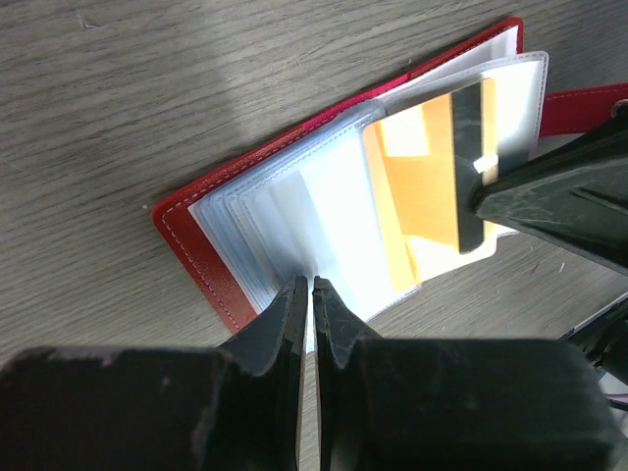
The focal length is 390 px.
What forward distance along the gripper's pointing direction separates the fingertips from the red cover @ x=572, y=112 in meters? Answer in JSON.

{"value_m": 0.066}

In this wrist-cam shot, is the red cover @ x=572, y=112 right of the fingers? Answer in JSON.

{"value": true}

